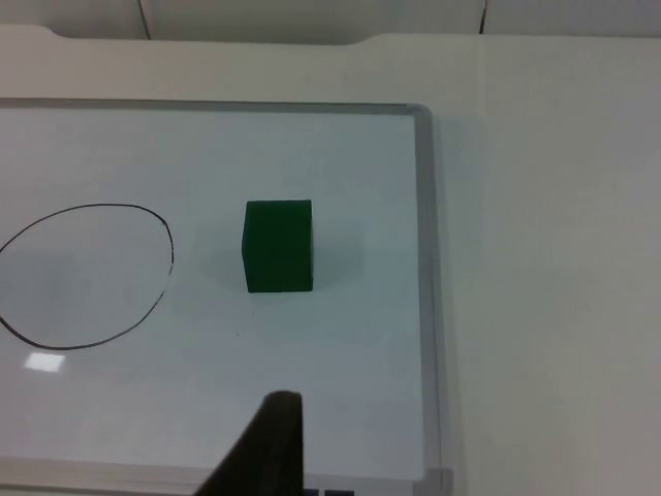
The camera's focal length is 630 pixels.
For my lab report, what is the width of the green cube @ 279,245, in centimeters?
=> 5 centimeters
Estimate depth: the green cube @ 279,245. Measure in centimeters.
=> 43 centimeters
